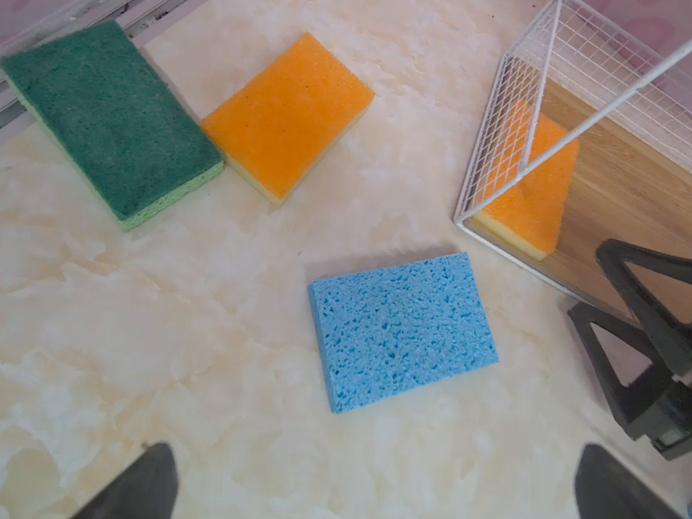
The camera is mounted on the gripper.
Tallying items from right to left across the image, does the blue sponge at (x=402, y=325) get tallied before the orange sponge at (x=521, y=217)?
no
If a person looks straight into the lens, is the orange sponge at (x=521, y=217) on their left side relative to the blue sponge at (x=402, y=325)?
yes
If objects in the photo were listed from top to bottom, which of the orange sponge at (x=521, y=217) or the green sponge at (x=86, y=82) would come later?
the orange sponge
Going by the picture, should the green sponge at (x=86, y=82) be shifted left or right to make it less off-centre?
right
